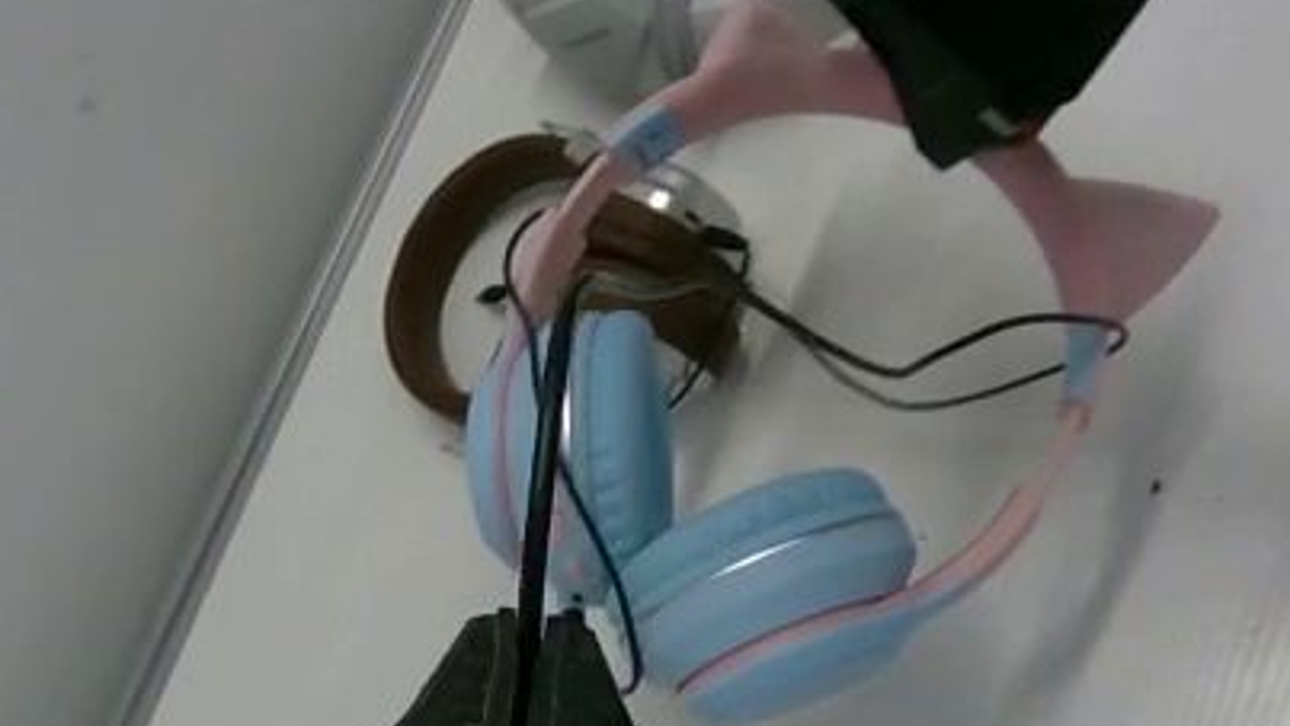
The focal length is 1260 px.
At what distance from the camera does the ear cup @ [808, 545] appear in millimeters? 339
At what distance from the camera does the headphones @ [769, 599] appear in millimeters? 340
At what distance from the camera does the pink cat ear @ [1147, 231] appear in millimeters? 380
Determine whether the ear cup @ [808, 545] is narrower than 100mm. Yes
